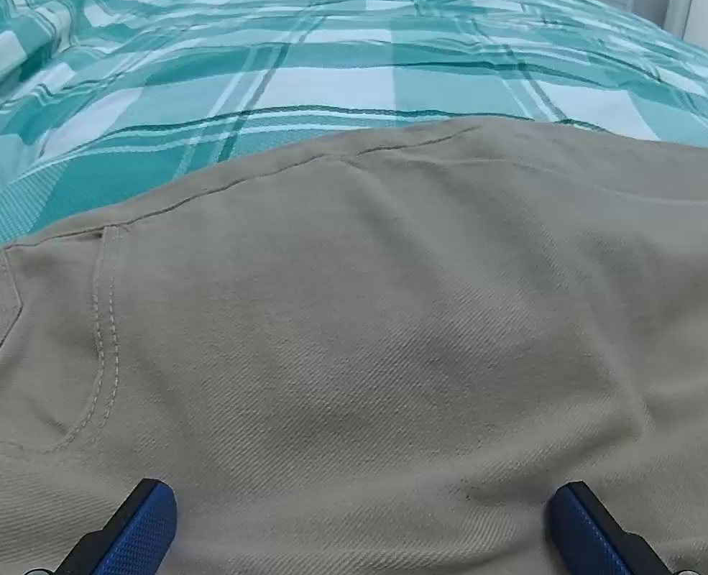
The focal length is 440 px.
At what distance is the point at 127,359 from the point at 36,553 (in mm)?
62

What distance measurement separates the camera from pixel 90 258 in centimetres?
14.3

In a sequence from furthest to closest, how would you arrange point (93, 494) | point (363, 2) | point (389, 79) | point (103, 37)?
point (363, 2)
point (103, 37)
point (389, 79)
point (93, 494)

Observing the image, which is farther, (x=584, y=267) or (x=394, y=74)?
(x=394, y=74)

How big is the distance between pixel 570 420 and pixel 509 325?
3.3cm

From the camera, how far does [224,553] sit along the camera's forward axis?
0.258 feet

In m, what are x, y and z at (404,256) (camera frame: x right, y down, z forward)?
(0.016, -0.010, 0.143)

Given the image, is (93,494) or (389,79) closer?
(93,494)

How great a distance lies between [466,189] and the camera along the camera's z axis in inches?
6.39

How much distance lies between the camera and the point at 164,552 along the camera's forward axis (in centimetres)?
7.9

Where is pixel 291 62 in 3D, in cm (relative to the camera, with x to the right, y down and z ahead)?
(-4.5, -16.7, 29.5)

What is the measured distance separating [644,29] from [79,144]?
111.1 cm

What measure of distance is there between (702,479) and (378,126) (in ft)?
0.649

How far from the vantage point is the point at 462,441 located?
0.096 m

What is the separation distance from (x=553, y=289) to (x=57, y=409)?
15.4cm

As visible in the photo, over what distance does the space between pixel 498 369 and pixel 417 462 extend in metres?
0.034

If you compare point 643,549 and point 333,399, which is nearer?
point 643,549

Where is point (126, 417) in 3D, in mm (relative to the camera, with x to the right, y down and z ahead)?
(-61, 32, 103)

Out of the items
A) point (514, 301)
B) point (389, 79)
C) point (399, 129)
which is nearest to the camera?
point (514, 301)

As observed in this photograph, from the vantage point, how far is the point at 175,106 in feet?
0.825

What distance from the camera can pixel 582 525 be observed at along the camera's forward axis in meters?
0.073

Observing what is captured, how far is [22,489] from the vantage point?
0.082m

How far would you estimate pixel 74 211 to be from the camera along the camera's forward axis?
0.589ft
